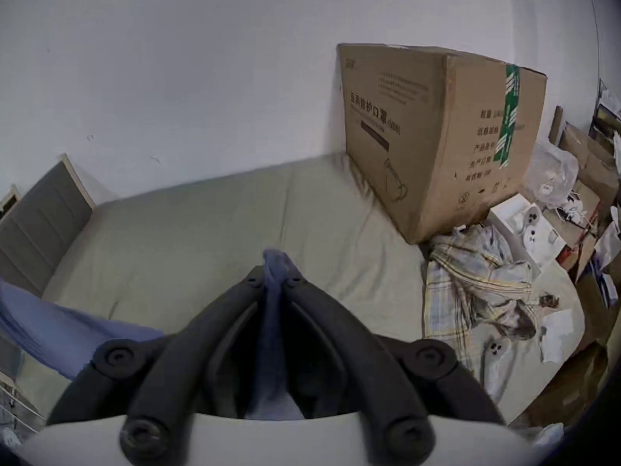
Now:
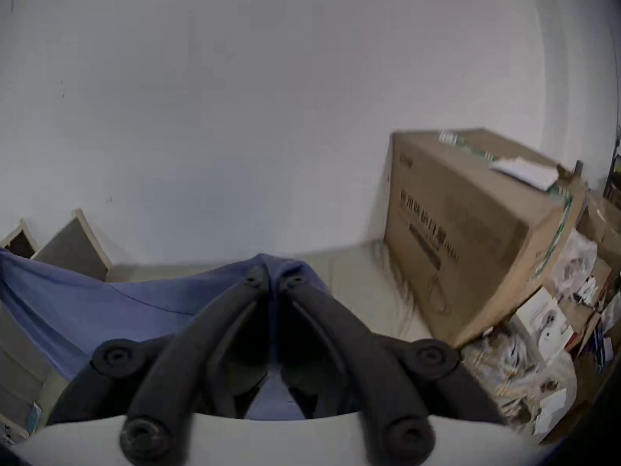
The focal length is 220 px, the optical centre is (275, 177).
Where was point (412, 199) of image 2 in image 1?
[358, 96]
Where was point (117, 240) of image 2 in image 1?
[99, 178]
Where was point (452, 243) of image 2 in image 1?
[394, 118]
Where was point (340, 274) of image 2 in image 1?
[300, 179]
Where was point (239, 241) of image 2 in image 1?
[206, 157]
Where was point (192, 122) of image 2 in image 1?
[158, 49]
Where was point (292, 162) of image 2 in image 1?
[245, 73]
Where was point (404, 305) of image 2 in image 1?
[364, 201]
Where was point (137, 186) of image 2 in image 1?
[113, 116]
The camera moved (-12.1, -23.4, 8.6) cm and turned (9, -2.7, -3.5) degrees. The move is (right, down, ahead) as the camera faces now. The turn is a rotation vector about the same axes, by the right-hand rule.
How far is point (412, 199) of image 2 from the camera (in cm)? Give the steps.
Match in image 1: (358, 96)
Lens distortion: too large to triangulate
Depth by eye ≈ 66.0 cm
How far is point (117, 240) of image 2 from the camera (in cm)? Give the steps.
Match in image 1: (99, 178)
Lens distortion: too large to triangulate
Depth by eye ≈ 95.1 cm
